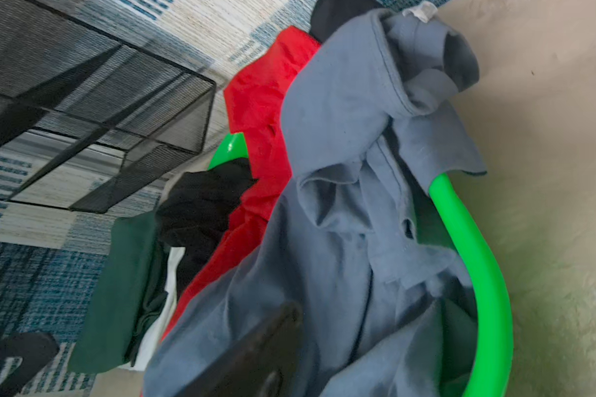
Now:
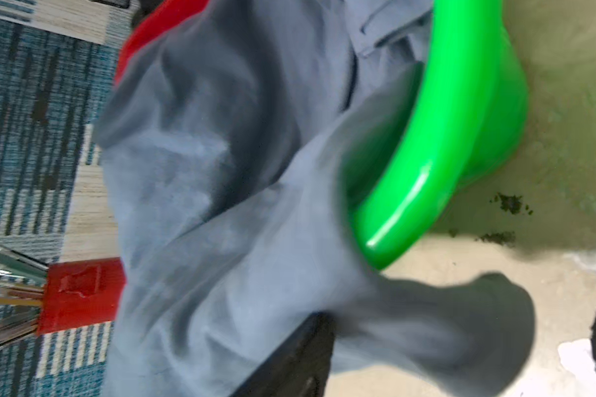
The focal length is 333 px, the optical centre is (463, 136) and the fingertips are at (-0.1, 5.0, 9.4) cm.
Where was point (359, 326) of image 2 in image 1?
out of view
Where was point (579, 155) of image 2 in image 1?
[537, 356]
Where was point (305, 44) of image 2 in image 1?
[328, 270]
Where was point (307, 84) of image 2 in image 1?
[327, 304]
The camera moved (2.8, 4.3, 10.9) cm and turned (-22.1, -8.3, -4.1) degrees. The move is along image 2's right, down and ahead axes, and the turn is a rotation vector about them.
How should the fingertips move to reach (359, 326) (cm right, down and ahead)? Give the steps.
In image 1: out of view, so can't triangulate
Depth by eye ~ 8.3 cm
Right of the camera ~ -2.6 cm
Down from the camera ~ 4.5 cm
Offset = (right, down, depth) - fingertips = (-2.6, 4.5, 8.3) - (-0.1, 5.0, 9.4) = (-2.5, -0.5, -1.1) cm
Between the fingers? maybe
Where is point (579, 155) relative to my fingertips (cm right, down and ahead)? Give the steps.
In image 1: (537, 356)
Lens distortion: small, but non-square pixels can throw off triangulation
Depth by eye ~ 14.5 cm
Right of the camera = (x - centre x) * depth / focal length = (579 - 463) * 14.5 / 333 = 5.1 cm
Down from the camera = (y - centre y) * depth / focal length = (155 - 136) * 14.5 / 333 = 0.8 cm
Offset = (right, down, depth) - fingertips = (5.1, 0.8, 14.5) - (-0.1, 5.0, 9.4) = (5.2, -4.2, 5.1) cm
Between the fingers? no
